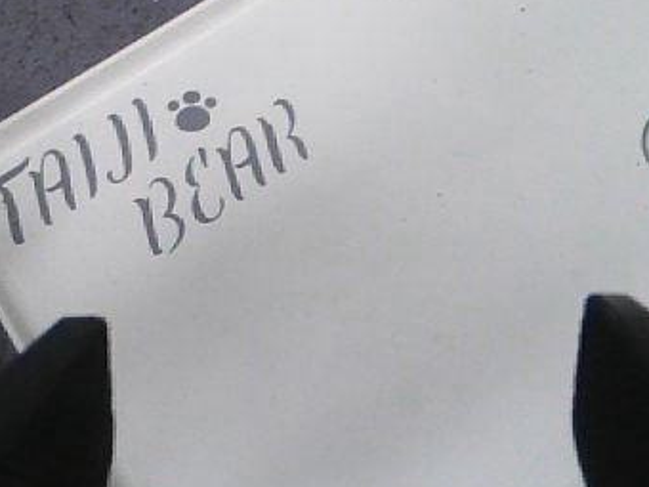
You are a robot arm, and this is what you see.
- the spot at pixel column 109, row 62 z-depth: 0.404 metres.
- depth at the spot at pixel column 62, row 367: 0.101 metres.
- distance between the spot at pixel column 315, row 58 and the spot at pixel column 283, row 327: 0.119 metres.
